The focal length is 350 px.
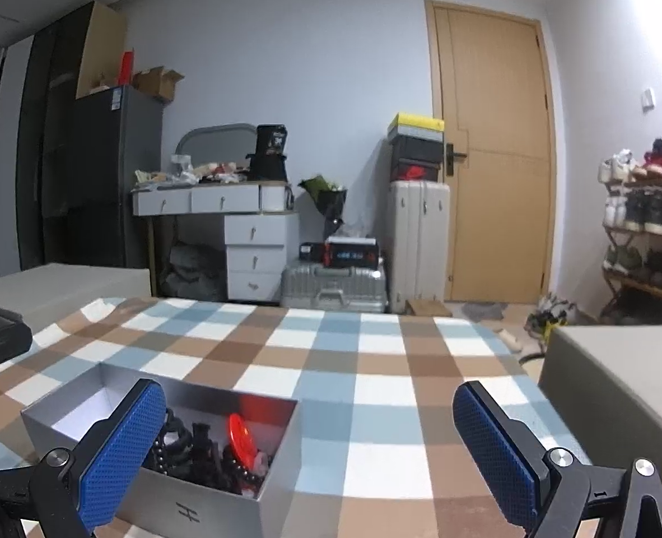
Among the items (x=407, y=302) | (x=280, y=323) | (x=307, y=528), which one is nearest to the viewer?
(x=307, y=528)

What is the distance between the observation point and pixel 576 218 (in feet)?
6.031

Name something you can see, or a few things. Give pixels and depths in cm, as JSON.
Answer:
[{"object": "open silver box", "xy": [194, 512], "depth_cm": 13.2}, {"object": "checked tablecloth", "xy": [358, 386], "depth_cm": 35.5}]

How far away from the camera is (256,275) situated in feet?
5.922

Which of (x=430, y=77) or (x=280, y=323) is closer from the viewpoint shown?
(x=280, y=323)

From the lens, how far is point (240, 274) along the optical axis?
5.942 feet

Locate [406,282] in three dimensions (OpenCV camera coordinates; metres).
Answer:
(0.373, 0.066, 1.681)

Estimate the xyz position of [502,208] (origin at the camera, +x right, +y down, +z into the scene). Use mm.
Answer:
(1137, -407, 2064)

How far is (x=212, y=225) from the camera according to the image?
217.2 cm

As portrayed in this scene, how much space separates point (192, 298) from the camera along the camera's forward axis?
6.216 ft

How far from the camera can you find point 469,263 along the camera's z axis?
7.077 ft

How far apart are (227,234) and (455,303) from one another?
1.483 meters

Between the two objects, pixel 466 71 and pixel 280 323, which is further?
pixel 466 71

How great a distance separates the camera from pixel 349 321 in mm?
565

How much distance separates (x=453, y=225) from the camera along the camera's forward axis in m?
2.120

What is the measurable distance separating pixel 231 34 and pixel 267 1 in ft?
1.198

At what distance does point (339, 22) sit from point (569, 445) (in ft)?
8.163

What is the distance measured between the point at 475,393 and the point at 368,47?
238.0 cm
